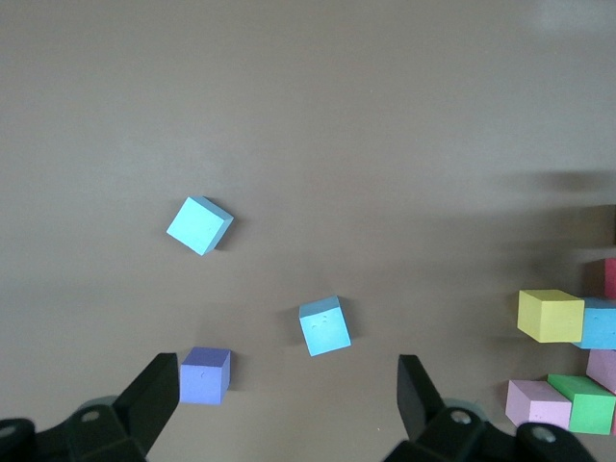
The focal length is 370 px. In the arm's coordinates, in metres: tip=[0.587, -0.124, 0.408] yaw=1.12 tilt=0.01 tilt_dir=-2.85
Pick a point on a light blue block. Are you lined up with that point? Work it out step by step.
Light blue block: at (321, 320)
Going straight down, the gripper lands at: (306, 253)
Offset right in the image ≈ 0.021 m
Offset up in the image ≈ -0.087 m
Image right, in the arm's axes = (cos(yaw), sin(yaw)) = (cos(1.12), sin(1.12)) = (0.436, 0.900)
Image up, in the arm's axes = (-sin(yaw), cos(yaw)) = (-0.900, 0.436)
Move = offset right * image right + offset up * image up = 0.021 * (0.436, 0.900) + (-0.087) * (-0.900, 0.436) = (0.087, -0.019) m
Target = tip + move = (0.587, -0.124) + (0.087, -0.019) = (0.674, -0.143) m
Distance to move = sqrt(0.087^2 + (-0.019)^2) = 0.089 m
Lined up (within 0.02 m)? 0.089 >= 0.02, so no
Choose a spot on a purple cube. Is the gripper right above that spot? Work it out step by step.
Purple cube: at (206, 366)
Going straight down, the gripper lands at: (306, 253)
Offset right in the image ≈ -0.148 m
Offset up in the image ≈ -0.155 m
Image right, in the arm's axes = (cos(yaw), sin(yaw)) = (cos(1.12), sin(1.12)) = (0.436, 0.900)
Image up, in the arm's axes = (-sin(yaw), cos(yaw)) = (-0.900, 0.436)
Move = offset right * image right + offset up * image up = -0.148 * (0.436, 0.900) + (-0.155) * (-0.900, 0.436) = (0.075, -0.201) m
Target = tip + move = (0.587, -0.124) + (0.075, -0.201) = (0.662, -0.325) m
Distance to move = sqrt(0.075^2 + (-0.201)^2) = 0.215 m
Lined up (within 0.02 m)? 0.215 >= 0.02, so no
